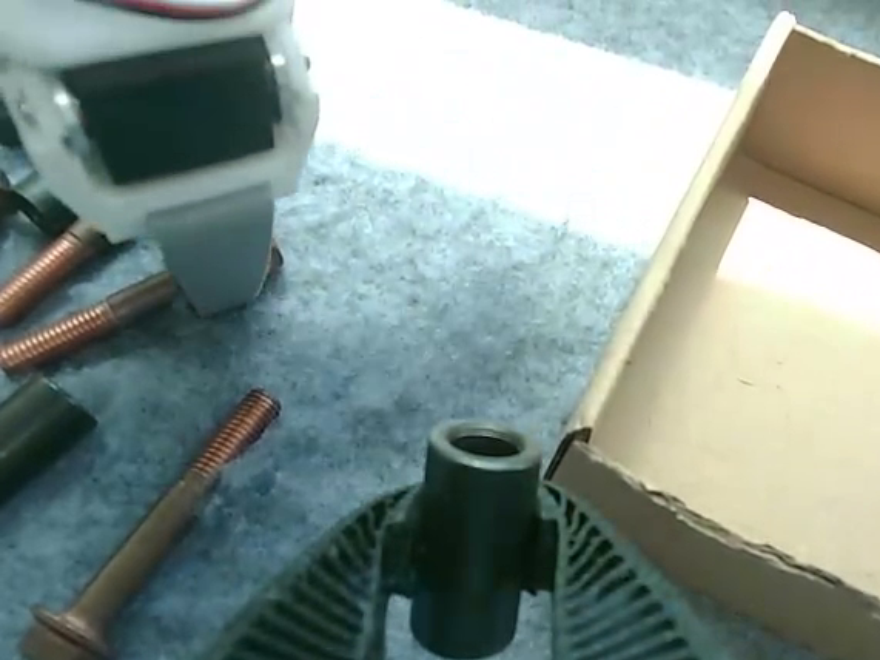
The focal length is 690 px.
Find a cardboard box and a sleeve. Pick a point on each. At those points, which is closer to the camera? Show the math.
Cardboard box: at (725, 563), depth ~ 14.4 cm
Sleeve: at (466, 592), depth ~ 10.7 cm
Comparison: 10.7 < 14.4
Closer to the camera: sleeve
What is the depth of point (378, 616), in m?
0.09
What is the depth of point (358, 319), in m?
0.20
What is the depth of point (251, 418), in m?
0.17
